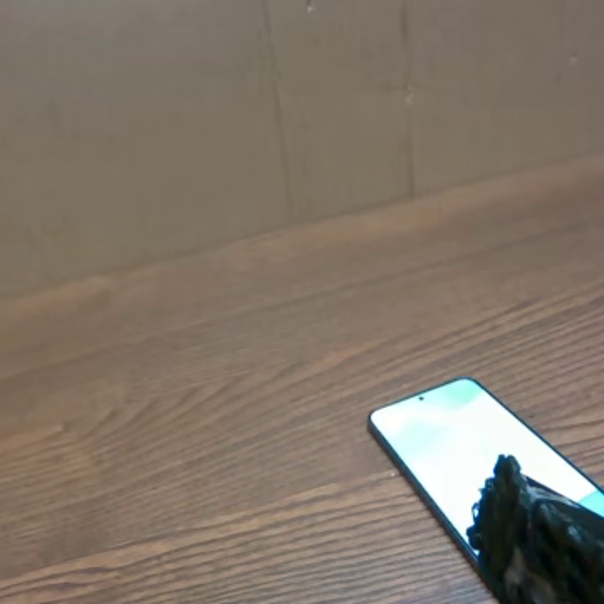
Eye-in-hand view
the phone side relative to gripper (left/right): right
tool tip to the phone along axis: 18.1 centimeters
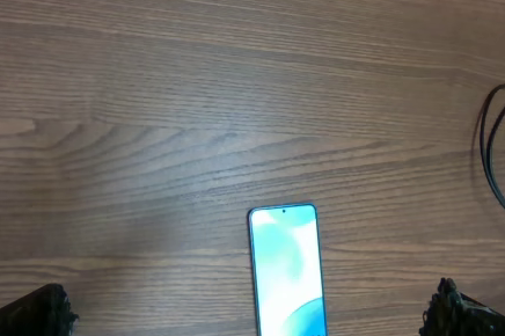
the phone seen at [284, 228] side relative to gripper (left/right): right
tool tip to the phone along axis: 25.9 centimeters
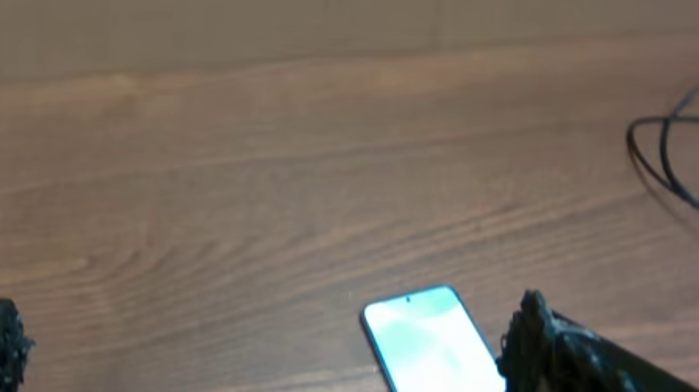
the phone side relative to gripper (left/right): right
tool tip to the phone along axis: 17.5 centimeters
